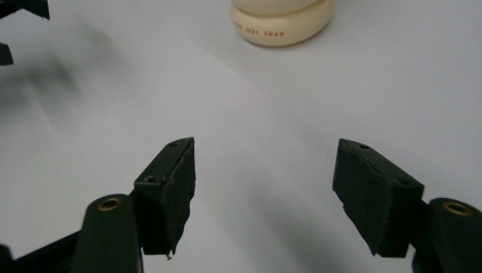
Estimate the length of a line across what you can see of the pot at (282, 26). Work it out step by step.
True size: about 9.0 cm
Edges: (233, 23), (327, 23)
Size in the image = 327 - 233 = 94 px
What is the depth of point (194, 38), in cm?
27.9
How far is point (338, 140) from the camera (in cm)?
17.4
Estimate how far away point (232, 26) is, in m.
0.28
